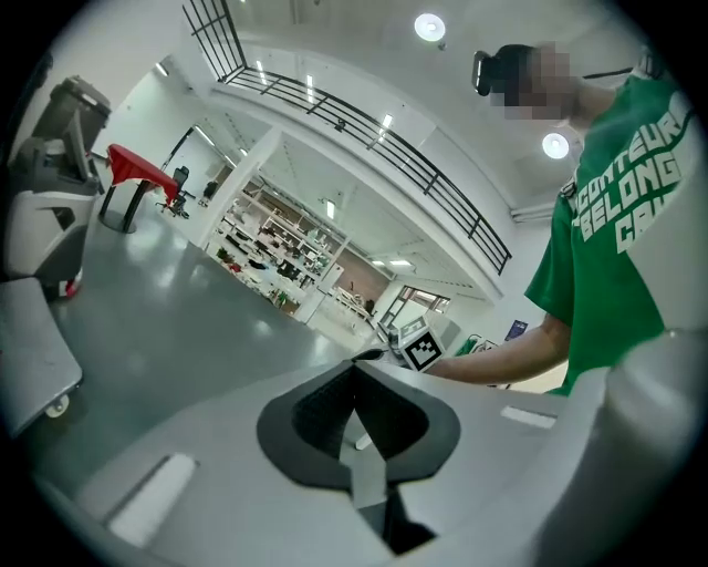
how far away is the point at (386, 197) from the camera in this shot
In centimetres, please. About 239.4 cm from the camera.
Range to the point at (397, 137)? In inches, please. 96.8 in.
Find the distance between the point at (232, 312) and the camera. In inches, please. The point at (232, 312) sits about 61.4 in away.
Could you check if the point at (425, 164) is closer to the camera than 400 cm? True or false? True.
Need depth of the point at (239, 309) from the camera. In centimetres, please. Depth: 170.5 cm.
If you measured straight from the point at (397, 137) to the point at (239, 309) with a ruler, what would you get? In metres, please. Roughly 3.726 m in a straight line.
